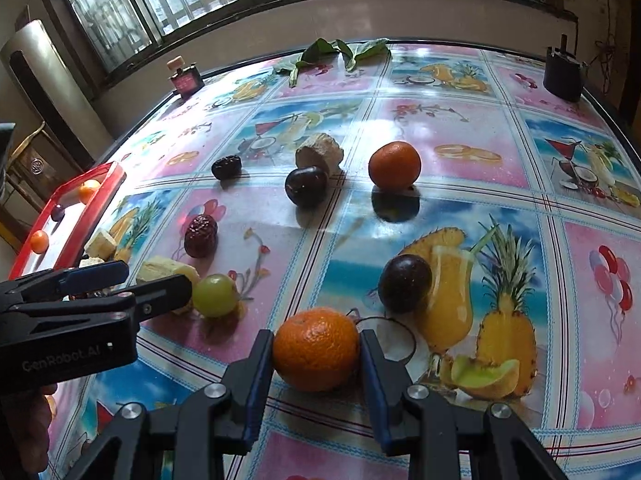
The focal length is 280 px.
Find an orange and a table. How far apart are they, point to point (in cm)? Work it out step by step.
Orange: pixel (316, 349), depth ≈ 10.2 cm
Table: pixel (456, 116), depth ≈ 20.9 cm
Offset in the image plane ≈ 21.2 cm
Depth offset = 20.9 - 10.2 = 10.7 cm
Distance = √(offset in the image plane² + depth offset²) = √(21.2² + 10.7²) = 23.7 cm
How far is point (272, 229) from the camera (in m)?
0.182
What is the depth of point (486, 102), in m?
0.214
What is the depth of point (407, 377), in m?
0.085
